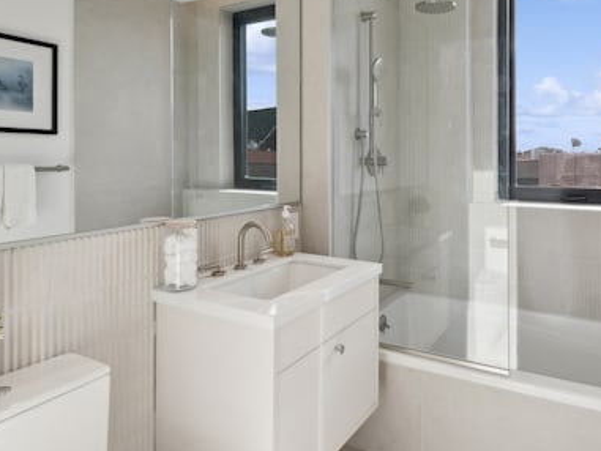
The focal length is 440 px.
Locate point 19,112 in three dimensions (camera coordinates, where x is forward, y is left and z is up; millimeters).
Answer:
(1234, 697, 293)

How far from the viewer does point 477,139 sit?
1733 millimetres

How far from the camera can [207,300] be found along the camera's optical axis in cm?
141

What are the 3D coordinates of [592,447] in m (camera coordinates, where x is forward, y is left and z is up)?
(1.45, -1.00, -0.76)

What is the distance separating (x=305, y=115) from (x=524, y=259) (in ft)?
4.78

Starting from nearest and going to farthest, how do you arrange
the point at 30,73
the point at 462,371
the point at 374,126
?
the point at 30,73 < the point at 462,371 < the point at 374,126

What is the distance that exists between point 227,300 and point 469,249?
1.04 meters

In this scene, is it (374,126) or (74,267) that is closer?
(74,267)

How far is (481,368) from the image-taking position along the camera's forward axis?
170 centimetres

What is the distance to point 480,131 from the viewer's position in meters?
1.72

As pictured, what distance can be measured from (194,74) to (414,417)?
5.27 feet

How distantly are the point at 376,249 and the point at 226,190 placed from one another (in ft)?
2.43

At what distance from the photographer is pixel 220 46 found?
1782 mm

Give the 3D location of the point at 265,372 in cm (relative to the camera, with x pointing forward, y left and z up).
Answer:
(127, 8, -39)

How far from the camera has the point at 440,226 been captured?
1.91 metres

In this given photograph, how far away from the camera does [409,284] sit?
201 centimetres

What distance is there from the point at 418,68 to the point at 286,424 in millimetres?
1474

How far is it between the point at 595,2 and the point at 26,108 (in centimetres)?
268

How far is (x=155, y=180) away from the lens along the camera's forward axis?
1.56 m

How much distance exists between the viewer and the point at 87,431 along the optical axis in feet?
4.03

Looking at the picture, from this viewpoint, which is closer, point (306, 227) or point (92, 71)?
point (92, 71)

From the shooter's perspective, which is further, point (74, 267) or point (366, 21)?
point (366, 21)

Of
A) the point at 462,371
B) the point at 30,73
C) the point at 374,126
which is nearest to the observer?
the point at 30,73
